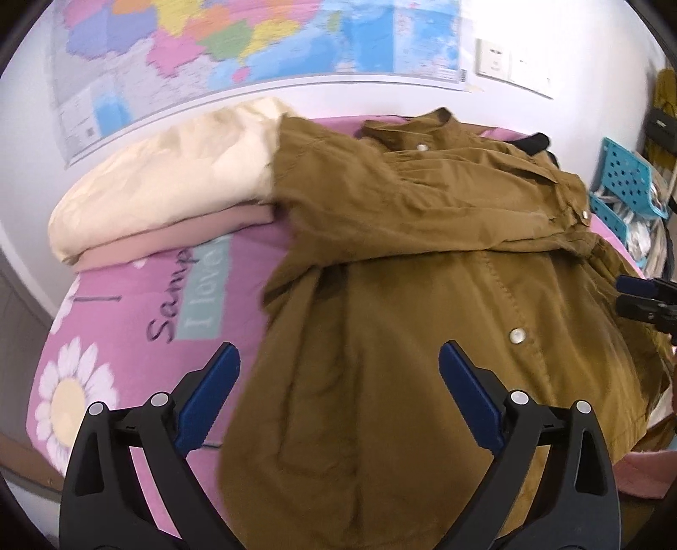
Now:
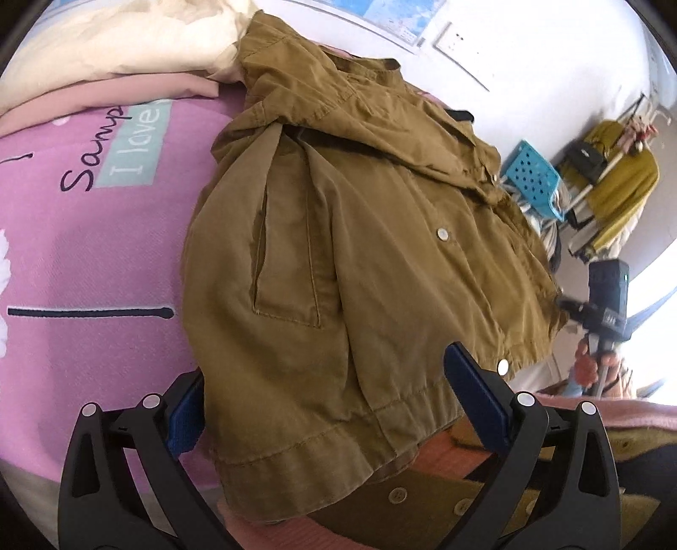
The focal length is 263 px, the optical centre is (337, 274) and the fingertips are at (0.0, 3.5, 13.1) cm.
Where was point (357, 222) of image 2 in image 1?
[388, 375]
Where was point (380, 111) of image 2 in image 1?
[436, 193]
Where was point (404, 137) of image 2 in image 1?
[465, 223]
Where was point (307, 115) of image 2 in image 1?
[336, 255]
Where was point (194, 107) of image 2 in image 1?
[250, 242]
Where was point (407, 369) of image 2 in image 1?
[414, 515]
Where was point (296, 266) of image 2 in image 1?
[321, 432]
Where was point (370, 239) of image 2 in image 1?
[400, 392]
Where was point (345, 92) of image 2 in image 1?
[388, 192]
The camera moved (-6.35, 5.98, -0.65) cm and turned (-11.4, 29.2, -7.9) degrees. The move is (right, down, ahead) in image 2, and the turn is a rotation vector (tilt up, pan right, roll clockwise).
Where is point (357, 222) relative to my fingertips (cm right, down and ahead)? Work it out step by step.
Same point in image 1: (388, 375)
Lens distortion: small
With the camera's turn undone = (388, 375) rotated by (11.4, -29.2, 7.9) degrees = (240, 317)
Shift in x = 240 - 357 = -117 px
Pixels from centre = 240 - 337 = -97 px
Depth = (focal length · move right - pixels from centre · move ahead) / shift = (263 · (-6.35) - (-97) · (-0.65)) / (-117) = (-1670.05 - 63.05) / (-117) = -1733.1 / (-117) = 14.8 cm
Right of the camera = (x - centre x) · depth / focal length = (357 - 337) · 14.8 / 263 = 1.1 cm
Down from the camera = (y - centre y) · depth / focal length = (222 - 274) · 14.8 / 263 = -2.9 cm
Offset = (right, down, depth) - fingertips = (1.1, -2.9, 14.8) - (0.0, 3.5, 13.1) = (1.1, -6.4, 1.7) cm
Would closing now pinch that exact spot? no
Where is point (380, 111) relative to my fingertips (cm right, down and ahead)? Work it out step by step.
Same point in image 1: (436, 193)
Lens distortion: large, but it mostly cancels out here
With the camera's turn undone = (436, 193) rotated by (11.4, -29.2, 7.9) degrees = (313, 144)
Shift in x = 313 - 380 = -67 px
Pixels from centre = 313 - 337 = -24 px
Depth = (focal length · move right - pixels from centre · move ahead) / shift = (263 · (-6.35) - (-24) · (-0.65)) / (-67) = (-1670.05 - 15.6) / (-67) = -1685.65 / (-67) = 25.2 cm
Right of the camera ≈ 4.8 cm
Down from the camera ≈ -18.5 cm
Offset = (right, down, depth) - fingertips = (4.8, -18.5, 25.2) - (0.0, 3.5, 13.1) = (4.8, -22.0, 12.1) cm
Would closing now pinch that exact spot? no
